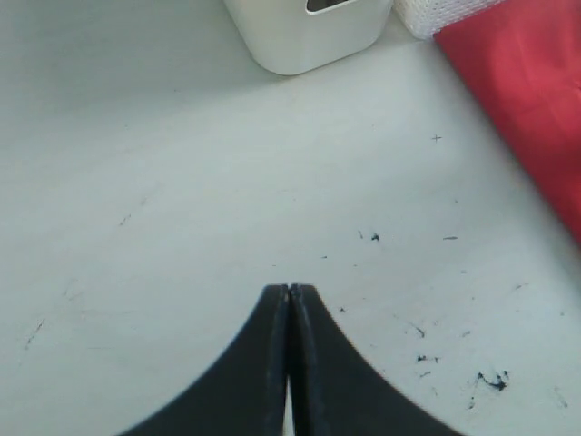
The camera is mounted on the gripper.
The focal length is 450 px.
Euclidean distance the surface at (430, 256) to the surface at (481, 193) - 0.082 meters
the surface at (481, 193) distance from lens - 0.429 meters
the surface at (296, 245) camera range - 0.413 meters
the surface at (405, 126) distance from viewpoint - 0.458 meters
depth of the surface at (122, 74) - 0.491 meters
